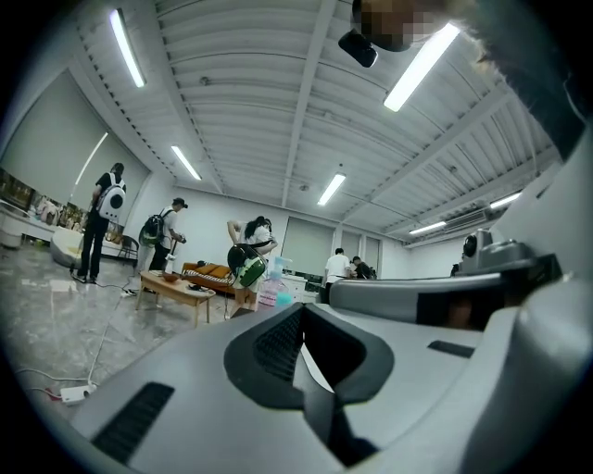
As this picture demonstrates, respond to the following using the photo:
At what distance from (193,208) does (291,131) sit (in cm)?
359.2

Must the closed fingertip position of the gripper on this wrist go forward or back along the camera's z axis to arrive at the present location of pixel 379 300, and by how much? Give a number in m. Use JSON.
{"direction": "back", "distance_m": 0.045}

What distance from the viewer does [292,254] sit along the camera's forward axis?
4.054 m

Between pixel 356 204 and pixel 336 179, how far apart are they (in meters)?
1.517

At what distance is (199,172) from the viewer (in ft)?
10.081

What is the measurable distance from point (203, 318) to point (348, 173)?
3.438m

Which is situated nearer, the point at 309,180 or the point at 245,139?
the point at 245,139

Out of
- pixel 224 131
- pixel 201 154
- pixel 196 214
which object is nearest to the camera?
pixel 224 131

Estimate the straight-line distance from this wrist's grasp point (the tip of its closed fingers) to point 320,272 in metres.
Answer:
4.218

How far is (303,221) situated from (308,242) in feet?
2.148

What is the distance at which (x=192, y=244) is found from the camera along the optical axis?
3398 mm

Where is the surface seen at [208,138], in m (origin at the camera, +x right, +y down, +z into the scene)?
(-1.715, -1.862, 2.051)

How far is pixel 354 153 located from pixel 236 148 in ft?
7.057

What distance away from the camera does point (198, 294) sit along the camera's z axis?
48.29 inches

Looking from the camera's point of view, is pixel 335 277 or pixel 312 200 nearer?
pixel 335 277

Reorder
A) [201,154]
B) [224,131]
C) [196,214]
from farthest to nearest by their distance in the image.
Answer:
[196,214]
[201,154]
[224,131]

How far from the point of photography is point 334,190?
8.541ft

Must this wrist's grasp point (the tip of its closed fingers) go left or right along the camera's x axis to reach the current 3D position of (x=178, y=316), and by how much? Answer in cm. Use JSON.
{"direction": "left", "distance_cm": 157.9}

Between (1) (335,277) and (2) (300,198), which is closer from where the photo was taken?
(1) (335,277)

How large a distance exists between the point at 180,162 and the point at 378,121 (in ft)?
14.344

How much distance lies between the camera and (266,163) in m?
2.641

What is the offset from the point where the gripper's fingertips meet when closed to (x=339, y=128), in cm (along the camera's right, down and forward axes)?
(56.8, -158.4, 153.2)

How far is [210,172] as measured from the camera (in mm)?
2892

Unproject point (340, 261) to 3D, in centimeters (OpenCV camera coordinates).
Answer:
(93.0, 55.9, 301.4)

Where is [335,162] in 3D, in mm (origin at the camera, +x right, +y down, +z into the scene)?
(670, -1339, 2309)

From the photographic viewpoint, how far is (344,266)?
2988 millimetres

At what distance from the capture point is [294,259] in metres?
4.036
